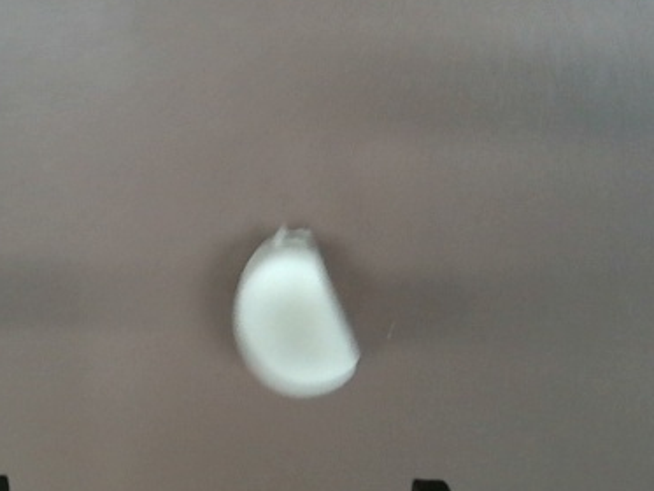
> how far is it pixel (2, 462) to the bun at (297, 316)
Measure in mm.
174
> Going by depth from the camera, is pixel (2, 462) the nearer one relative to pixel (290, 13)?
nope
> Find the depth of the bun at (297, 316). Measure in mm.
280
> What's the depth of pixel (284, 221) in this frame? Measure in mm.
304
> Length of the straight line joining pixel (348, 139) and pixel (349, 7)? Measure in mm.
53
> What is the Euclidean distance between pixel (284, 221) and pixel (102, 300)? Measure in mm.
92
